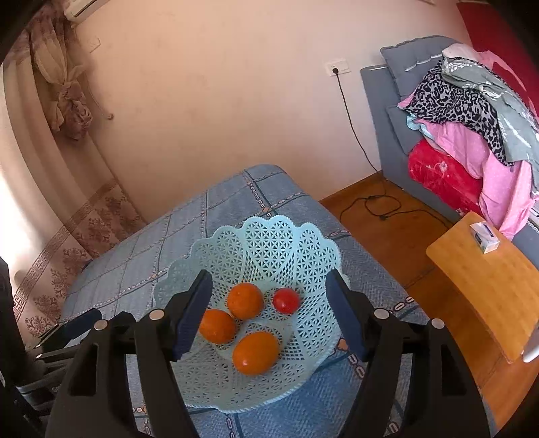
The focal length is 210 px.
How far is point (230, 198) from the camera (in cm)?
44.8
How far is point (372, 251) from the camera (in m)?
1.03
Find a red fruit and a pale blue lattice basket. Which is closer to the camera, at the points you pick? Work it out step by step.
Red fruit: at (287, 302), depth: about 18.6 cm
Pale blue lattice basket: at (272, 254), depth: about 25.0 cm
Comparison: 18.6 < 25.0
Closer: red fruit
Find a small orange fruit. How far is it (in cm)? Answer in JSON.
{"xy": [246, 298], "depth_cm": 19.2}
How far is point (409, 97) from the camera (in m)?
0.89
